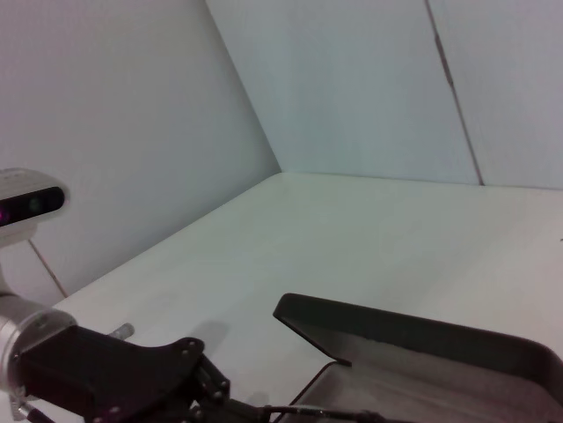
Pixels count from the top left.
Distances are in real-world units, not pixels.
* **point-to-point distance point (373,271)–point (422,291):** 6.2 cm.
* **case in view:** Yes.
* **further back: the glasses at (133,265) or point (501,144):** Not in frame.
